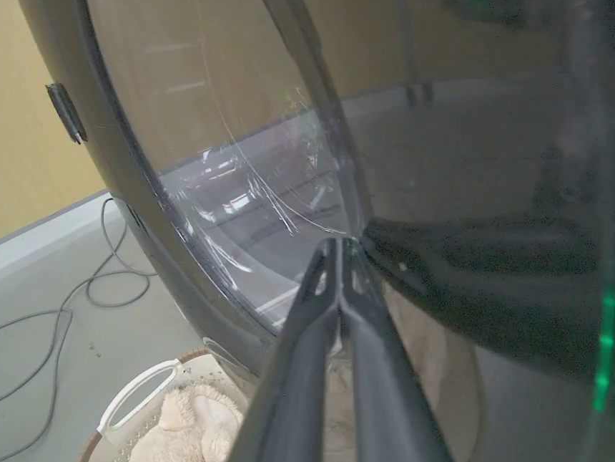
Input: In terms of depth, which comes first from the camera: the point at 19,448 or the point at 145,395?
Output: The point at 145,395
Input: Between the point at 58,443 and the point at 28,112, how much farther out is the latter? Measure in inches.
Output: Roughly 10.9 inches
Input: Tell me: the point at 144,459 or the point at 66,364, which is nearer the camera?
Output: The point at 144,459
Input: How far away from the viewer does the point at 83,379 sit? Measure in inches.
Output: Roughly 26.8 inches
